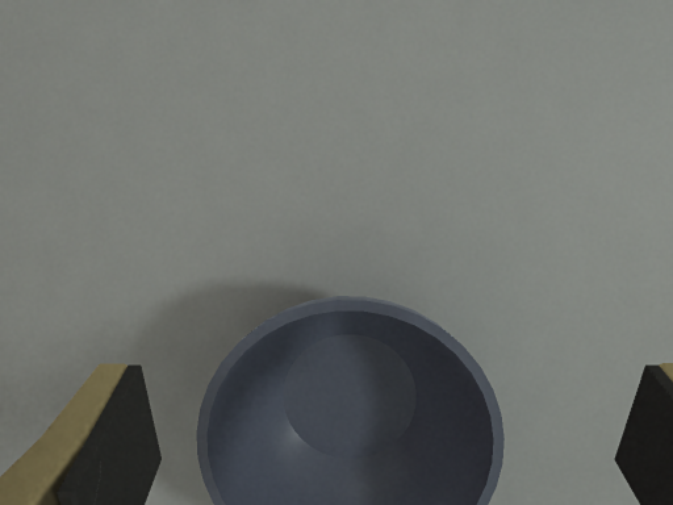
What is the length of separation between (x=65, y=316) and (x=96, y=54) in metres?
0.087

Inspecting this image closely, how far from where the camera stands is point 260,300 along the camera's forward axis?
0.178m

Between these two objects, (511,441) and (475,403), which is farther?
(511,441)

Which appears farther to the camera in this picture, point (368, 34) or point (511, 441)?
point (511, 441)

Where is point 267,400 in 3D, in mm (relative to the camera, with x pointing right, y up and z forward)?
(-23, -49, 176)

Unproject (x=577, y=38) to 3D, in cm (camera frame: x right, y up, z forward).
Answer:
(7.3, 6.5, 16.0)

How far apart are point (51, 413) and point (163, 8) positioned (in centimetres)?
14.3

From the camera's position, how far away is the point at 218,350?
0.181 metres

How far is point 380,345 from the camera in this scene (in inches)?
6.90

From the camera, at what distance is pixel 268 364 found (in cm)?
17.1

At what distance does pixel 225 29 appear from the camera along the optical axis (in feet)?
0.531

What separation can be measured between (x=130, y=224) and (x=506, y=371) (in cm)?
13.6

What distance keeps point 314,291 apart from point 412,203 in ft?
0.142

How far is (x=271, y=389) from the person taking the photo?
0.578ft

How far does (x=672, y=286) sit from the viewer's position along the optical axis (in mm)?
173

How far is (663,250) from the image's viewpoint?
0.171 m
